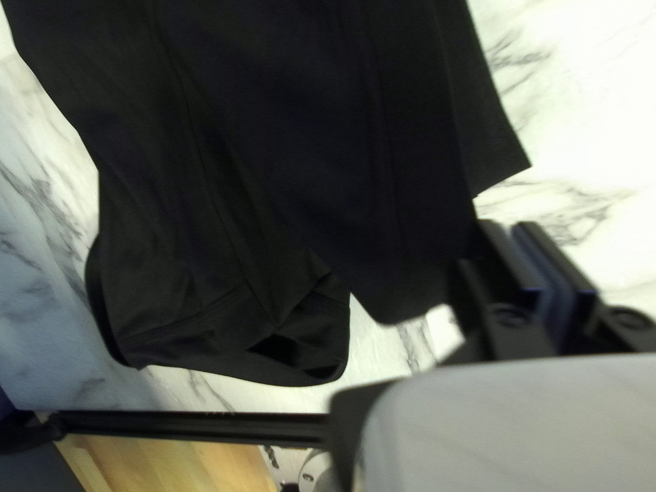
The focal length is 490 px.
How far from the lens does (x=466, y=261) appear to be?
0.466ft

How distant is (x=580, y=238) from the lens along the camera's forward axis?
0.854ft

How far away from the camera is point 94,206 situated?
0.353 m

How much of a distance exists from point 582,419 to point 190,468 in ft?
1.600

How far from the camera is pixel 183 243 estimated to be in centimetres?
30.9

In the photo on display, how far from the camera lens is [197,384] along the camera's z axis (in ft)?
1.334

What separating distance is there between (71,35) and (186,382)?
0.273 m

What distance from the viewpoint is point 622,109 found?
0.755 ft

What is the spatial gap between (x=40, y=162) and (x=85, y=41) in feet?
0.388

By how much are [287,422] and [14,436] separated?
309 millimetres

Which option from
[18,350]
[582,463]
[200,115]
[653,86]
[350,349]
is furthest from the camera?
[18,350]

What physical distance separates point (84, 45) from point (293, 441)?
312 millimetres

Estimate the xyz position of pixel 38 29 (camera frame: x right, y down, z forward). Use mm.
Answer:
(-167, -124, 276)

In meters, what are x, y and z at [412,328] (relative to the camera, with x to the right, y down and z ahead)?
(0.053, 0.053, 0.316)

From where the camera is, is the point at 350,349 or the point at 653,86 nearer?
the point at 653,86

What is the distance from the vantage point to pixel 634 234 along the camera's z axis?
25.2 cm

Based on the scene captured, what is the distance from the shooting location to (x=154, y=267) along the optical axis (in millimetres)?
324

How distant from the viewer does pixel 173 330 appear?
12.86 inches

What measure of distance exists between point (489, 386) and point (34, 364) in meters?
0.509

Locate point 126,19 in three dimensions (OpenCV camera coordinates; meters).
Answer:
(-0.110, -0.124, 0.266)

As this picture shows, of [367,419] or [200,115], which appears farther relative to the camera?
[200,115]

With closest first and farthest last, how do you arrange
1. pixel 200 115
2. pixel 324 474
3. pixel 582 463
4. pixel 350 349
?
pixel 582 463 < pixel 200 115 < pixel 350 349 < pixel 324 474

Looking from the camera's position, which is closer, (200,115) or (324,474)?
(200,115)
